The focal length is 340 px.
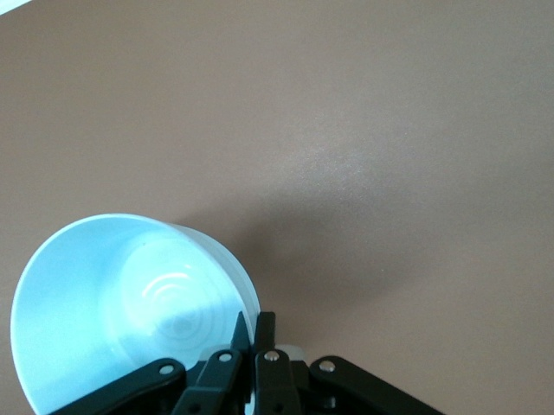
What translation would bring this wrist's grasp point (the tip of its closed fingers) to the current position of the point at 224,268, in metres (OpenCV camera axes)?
(-0.014, -0.033, -0.012)

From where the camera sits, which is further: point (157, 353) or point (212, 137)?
point (212, 137)

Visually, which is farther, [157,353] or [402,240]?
[402,240]

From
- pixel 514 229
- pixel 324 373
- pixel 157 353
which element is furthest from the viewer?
pixel 514 229

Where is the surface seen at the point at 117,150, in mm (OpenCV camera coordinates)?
(-136, -49, 280)

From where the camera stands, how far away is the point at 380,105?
0.871 ft

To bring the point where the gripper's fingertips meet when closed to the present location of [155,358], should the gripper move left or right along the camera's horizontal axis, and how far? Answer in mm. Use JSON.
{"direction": "left", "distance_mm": 63}

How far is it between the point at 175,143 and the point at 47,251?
148 mm

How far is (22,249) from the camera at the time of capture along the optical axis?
287 mm

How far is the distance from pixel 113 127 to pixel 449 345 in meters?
0.33

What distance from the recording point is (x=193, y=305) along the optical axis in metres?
0.20

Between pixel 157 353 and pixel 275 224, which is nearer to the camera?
pixel 157 353

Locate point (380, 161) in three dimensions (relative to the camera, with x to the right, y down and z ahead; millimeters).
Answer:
(81, -38, 267)

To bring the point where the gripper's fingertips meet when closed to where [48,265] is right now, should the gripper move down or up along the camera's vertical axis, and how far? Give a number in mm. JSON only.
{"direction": "up", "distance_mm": 33}

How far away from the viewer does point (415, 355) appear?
26.9 cm

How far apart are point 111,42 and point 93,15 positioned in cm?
2.8

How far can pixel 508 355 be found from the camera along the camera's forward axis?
0.862 ft

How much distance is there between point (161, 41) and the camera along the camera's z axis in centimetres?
27.6

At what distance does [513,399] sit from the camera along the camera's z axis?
26.3 cm

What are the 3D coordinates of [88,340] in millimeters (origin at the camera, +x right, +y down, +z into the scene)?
(-105, 73, 183)

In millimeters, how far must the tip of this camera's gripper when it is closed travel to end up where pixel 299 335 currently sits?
123

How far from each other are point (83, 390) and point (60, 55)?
0.863ft

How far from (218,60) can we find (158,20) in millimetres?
62

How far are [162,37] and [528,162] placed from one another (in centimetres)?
31.0

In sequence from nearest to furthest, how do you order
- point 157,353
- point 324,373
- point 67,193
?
point 324,373 < point 157,353 < point 67,193

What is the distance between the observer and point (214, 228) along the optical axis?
27.7 cm

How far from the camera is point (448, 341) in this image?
0.27m
